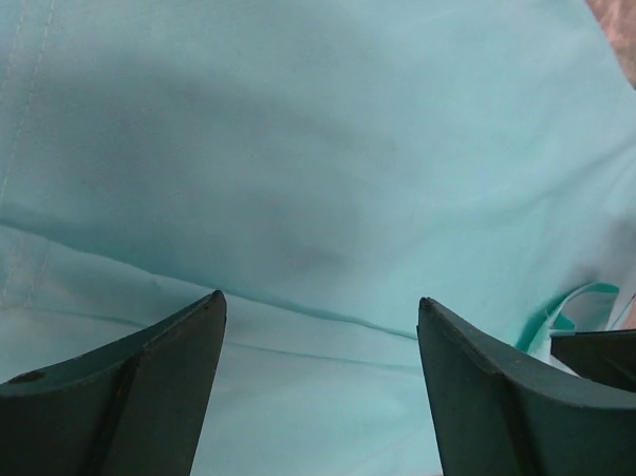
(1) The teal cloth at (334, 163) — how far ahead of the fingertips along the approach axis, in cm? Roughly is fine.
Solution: about 7 cm
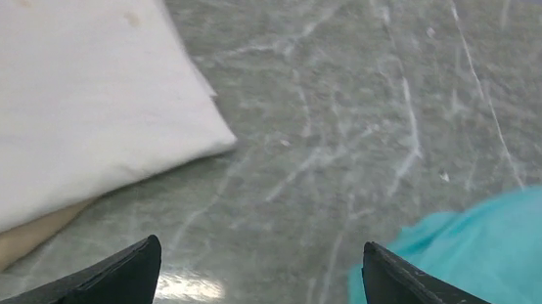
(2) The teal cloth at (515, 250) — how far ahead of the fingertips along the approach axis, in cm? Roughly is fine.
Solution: about 10 cm
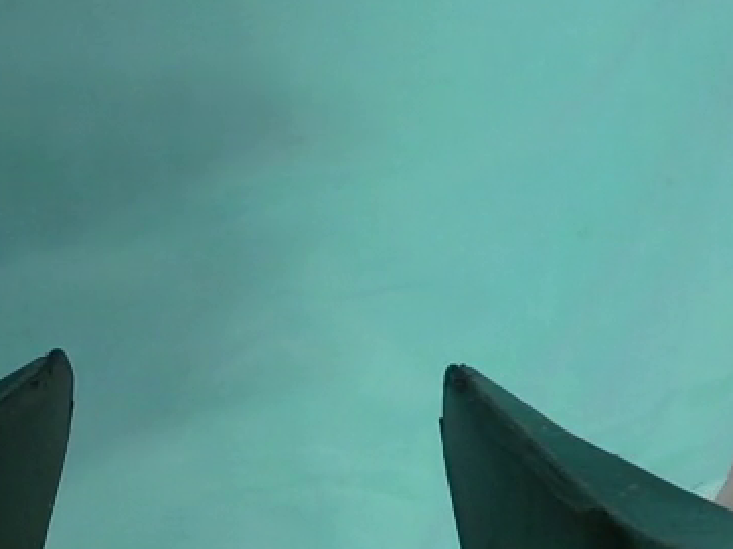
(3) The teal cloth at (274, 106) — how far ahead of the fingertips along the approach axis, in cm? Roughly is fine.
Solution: about 9 cm
